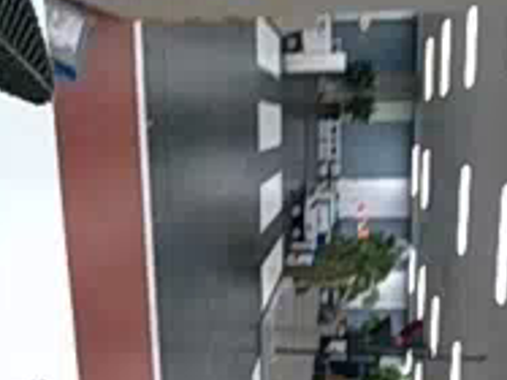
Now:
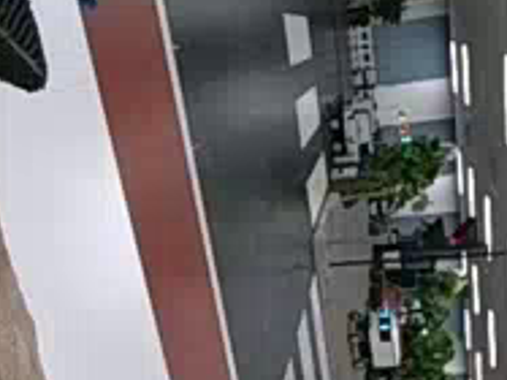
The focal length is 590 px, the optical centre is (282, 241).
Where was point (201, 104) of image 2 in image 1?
[169, 178]
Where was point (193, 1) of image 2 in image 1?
[174, 80]
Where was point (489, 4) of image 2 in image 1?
[451, 119]
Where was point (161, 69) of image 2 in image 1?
[131, 142]
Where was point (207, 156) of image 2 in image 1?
[166, 228]
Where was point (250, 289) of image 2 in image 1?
[191, 369]
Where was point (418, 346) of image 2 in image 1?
out of view
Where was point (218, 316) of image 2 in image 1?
out of view
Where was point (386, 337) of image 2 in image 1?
out of view
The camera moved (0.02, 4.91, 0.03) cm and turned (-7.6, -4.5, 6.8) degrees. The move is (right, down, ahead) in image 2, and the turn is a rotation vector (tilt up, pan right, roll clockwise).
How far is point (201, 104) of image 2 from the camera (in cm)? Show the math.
Match in image 1: (169, 178)
Lens distortion: small
Without the rotation = (169, 178) rotated by (7.6, 4.5, -6.8) degrees = (203, 110)
Disparity in y = 110 − 104 = 6 px, too small to triangulate
Depth ≈ 348.4 cm
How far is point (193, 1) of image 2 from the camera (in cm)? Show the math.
Match in image 1: (174, 80)
Lens distortion: small
Without the rotation = (174, 80) rotated by (7.6, 4.5, -6.8) degrees = (194, 7)
Disparity in y = 7 − 1 = 6 px, too small to triangulate
Depth ≈ 346.8 cm
